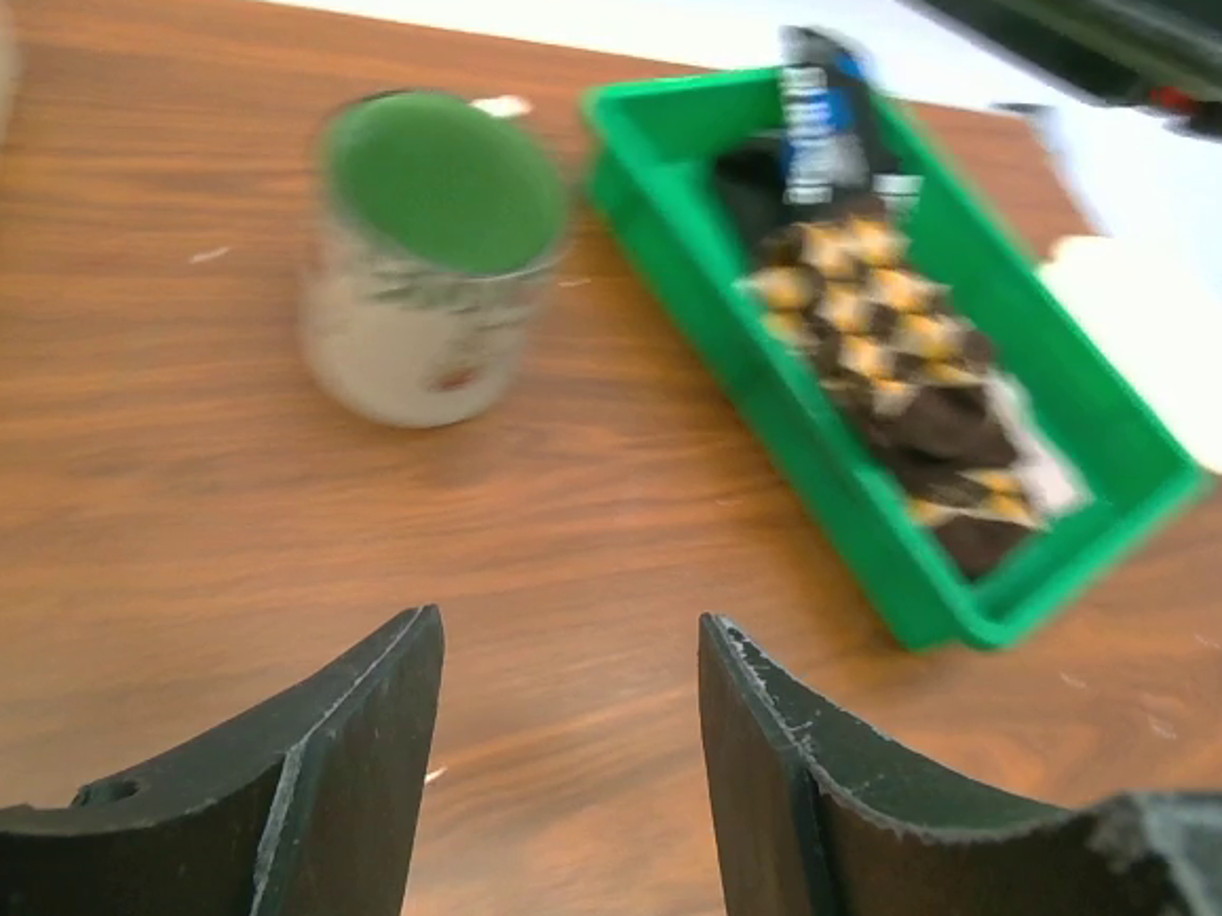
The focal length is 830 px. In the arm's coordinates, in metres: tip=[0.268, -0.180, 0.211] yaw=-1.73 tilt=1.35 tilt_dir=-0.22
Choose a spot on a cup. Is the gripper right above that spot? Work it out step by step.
Cup: at (442, 201)
Spot straight below the gripper: (427, 804)
Error right in the image ≈ -0.029 m
Error up in the image ≈ 0.256 m
Image right, in the arm's axes = (cos(yaw), sin(yaw)) = (cos(-1.73), sin(-1.73)) = (-0.159, -0.987)
Image up, in the arm's axes = (-sin(yaw), cos(yaw)) = (0.987, -0.159)
Move = error right × image right + error up × image up = -0.029 × (-0.159, -0.987) + 0.256 × (0.987, -0.159) = (0.257, -0.012) m
Target = tip + move = (0.268, -0.180) + (0.257, -0.012) = (0.525, -0.192) m
Distance to move = √(0.257² + (-0.012)²) = 0.257 m
Lined up (within 0.02 m)? 0.257 ≥ 0.02, so no
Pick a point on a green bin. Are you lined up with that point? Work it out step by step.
Green bin: at (663, 131)
Spot straight below the gripper: (427, 804)
Error right in the image ≈ 0.099 m
Error up in the image ≈ 0.400 m
Image right, in the arm's axes = (cos(yaw), sin(yaw)) = (cos(-1.73), sin(-1.73)) = (-0.159, -0.987)
Image up, in the arm's axes = (-sin(yaw), cos(yaw)) = (0.987, -0.159)
Move = error right × image right + error up × image up = 0.099 × (-0.159, -0.987) + 0.400 × (0.987, -0.159) = (0.379, -0.161) m
Target = tip + move = (0.268, -0.180) + (0.379, -0.161) = (0.647, -0.341) m
Distance to move = √(0.379² + (-0.161)²) = 0.412 m
Lined up (within 0.02 m)? 0.412 ≥ 0.02, so no
